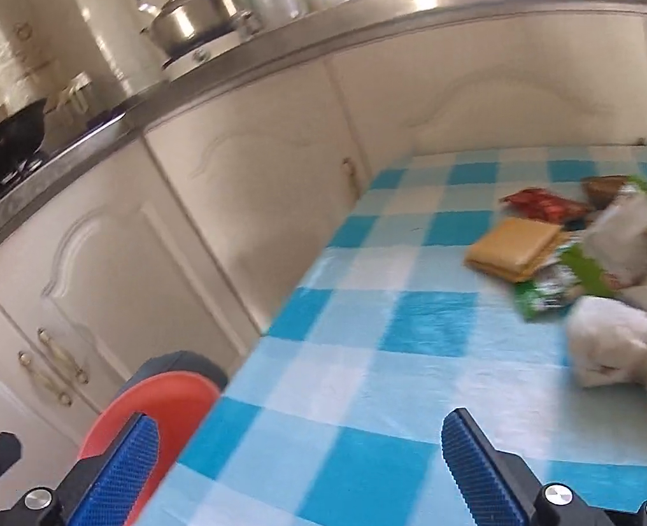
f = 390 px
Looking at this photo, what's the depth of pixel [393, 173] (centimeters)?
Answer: 46.4 cm, roughly.
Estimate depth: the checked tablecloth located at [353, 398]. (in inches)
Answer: Around 8.4 in.
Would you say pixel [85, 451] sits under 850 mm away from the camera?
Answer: Yep
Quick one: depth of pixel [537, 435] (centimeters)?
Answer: Close to 15.4 cm.
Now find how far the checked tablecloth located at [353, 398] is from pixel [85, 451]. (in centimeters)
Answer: Approximately 35.1 cm.
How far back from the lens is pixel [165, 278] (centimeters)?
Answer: 74.7 cm.
